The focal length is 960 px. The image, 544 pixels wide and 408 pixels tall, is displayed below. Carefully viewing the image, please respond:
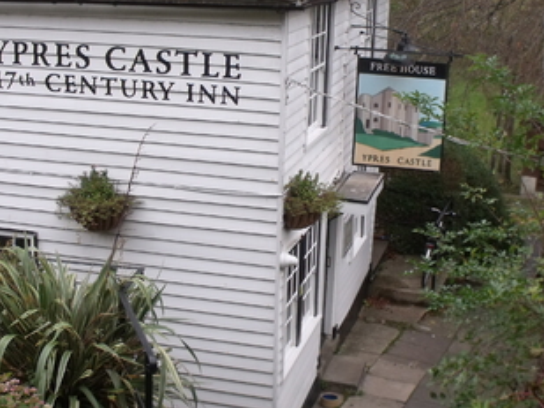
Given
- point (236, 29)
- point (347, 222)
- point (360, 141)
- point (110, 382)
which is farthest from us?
point (347, 222)

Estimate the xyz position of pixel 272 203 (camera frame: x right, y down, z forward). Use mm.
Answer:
(-1, -10, 9531)

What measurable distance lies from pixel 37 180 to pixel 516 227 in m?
4.95

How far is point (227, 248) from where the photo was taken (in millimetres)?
9780

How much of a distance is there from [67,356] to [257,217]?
356 centimetres

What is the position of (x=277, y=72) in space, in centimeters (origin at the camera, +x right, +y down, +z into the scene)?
(5, -126, 917)

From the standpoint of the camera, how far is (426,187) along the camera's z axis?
18103 millimetres

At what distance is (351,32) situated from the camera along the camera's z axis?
12752 millimetres

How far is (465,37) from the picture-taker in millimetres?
16585

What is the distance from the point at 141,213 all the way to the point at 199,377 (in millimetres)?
1835

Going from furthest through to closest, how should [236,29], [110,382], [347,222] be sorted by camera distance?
1. [347,222]
2. [236,29]
3. [110,382]

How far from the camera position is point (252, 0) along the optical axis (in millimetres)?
8828

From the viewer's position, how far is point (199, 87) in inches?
371

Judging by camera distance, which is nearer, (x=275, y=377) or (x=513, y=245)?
(x=513, y=245)

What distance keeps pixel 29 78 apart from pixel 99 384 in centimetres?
427

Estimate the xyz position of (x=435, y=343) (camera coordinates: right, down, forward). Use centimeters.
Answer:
(245, 209, 1452)

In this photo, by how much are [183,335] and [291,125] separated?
249 cm

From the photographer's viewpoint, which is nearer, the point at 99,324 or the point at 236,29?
the point at 99,324

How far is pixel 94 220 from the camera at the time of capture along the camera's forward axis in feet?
31.4

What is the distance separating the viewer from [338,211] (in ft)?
35.9

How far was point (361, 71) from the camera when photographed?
36.1ft

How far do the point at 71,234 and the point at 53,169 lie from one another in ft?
2.36

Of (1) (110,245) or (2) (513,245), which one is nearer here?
(2) (513,245)
